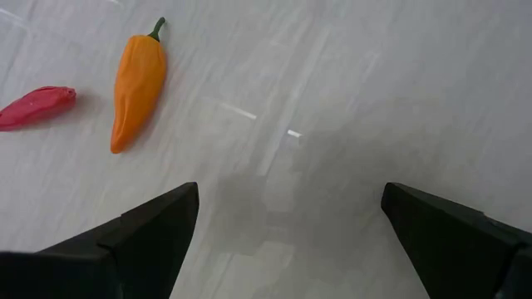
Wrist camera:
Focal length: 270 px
If the hand sits mid-frame, which side of it, right or left, has less room to spare because of the orange pepper near (141,74)?
Answer: left
Suppose the orange pepper near (141,74) moved straight down the image without any sideways drift. Would it end up in the right half of the frame?
Answer: no
